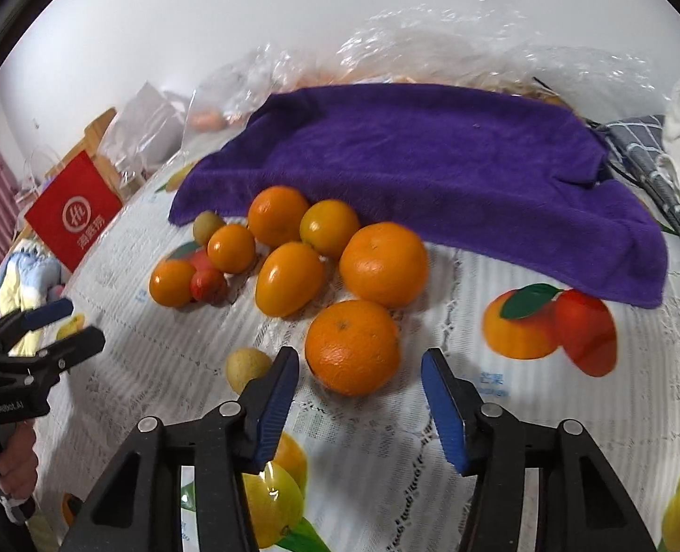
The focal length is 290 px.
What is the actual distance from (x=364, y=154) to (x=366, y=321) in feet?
0.579

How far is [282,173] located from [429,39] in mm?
288

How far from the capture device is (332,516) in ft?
0.283

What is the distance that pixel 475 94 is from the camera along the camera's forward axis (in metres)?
0.238

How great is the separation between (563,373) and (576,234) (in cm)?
7.2

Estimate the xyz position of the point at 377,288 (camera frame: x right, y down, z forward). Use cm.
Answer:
(1.6, 0.5, 12.4)

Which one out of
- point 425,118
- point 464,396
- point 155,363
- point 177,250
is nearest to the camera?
point 464,396

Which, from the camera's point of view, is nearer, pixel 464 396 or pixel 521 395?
pixel 464 396

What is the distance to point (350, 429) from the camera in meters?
0.111

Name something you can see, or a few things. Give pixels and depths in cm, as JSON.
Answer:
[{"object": "fruit-print tablecloth", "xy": [560, 399], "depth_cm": 9.3}, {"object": "small red fruit", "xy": [208, 285], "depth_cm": 16.1}, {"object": "purple towel", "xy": [424, 163], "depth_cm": 21.0}]

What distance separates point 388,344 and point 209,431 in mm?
69

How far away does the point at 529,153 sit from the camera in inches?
7.84

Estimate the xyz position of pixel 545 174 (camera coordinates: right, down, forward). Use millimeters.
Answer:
(163, -83, 177)

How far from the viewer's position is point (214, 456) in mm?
55

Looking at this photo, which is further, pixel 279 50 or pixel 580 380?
pixel 279 50

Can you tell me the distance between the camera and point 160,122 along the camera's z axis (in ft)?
1.412

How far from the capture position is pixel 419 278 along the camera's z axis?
12.4 cm

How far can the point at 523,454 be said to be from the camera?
0.159 ft
